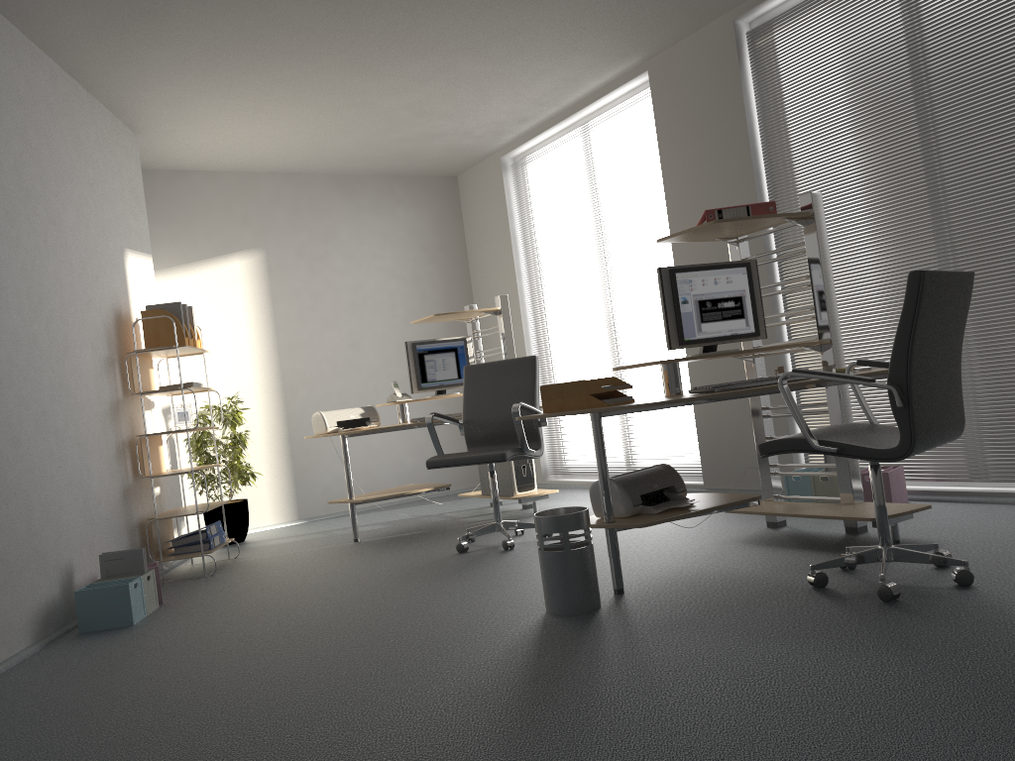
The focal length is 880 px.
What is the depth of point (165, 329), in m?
5.393
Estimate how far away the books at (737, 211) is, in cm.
411.6
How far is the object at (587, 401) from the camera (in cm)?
363.0
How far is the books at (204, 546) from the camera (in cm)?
547.7
